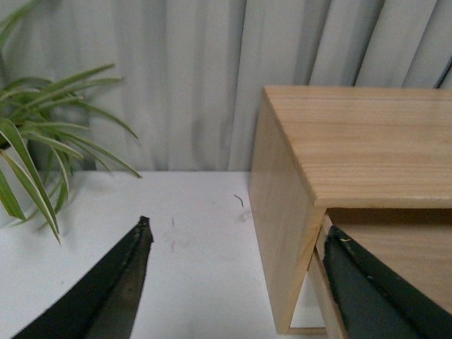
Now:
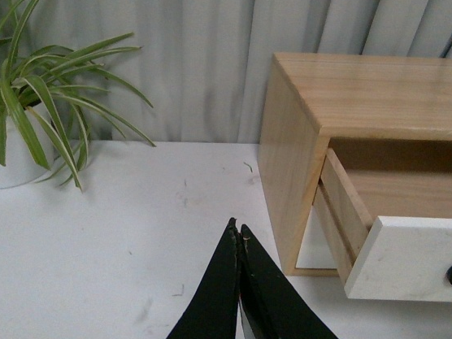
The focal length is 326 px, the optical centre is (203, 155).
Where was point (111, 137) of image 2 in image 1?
[95, 168]
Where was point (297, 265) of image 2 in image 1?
[292, 325]
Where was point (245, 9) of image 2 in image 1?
[234, 38]
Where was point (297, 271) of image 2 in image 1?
[291, 330]
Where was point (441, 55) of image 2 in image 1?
[438, 84]
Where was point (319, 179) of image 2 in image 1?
[315, 247]
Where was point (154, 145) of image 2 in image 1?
[140, 176]
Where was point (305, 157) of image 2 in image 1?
[298, 222]
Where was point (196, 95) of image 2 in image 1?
[183, 125]
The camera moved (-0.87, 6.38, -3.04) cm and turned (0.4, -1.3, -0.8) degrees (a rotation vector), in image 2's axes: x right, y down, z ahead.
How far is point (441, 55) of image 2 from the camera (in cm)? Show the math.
Same point in image 1: (438, 84)
Lens distortion: small
With the camera's turn undone = (438, 84) rotated by (-0.4, 1.3, 0.8) degrees = (450, 89)
Disparity in y = 89 - 55 = 34 px
Pixels from centre = 89 - 155 = -66 px
Depth = (focal length × move down - pixels from centre × move ahead) / disparity = (326 × 6.38 - (-66) × (-3.04)) / 34 = (2079.88 - 200.64) / 34 = 1879.24 / 34 = 55.3 cm
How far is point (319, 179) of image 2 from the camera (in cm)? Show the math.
Same point in image 1: (315, 247)
Lens distortion: small
With the camera's turn undone = (315, 247) rotated by (-0.4, 1.3, 0.8) degrees = (322, 252)
Disparity in y = 252 - 179 = 73 px
Pixels from centre = 252 - 155 = 97 px
Depth = (focal length × move down - pixels from centre × move ahead) / disparity = (326 × 6.38 - 97 × (-3.04)) / 73 = (2079.88 - (-294.88)) / 73 = 2374.76 / 73 = 32.5 cm
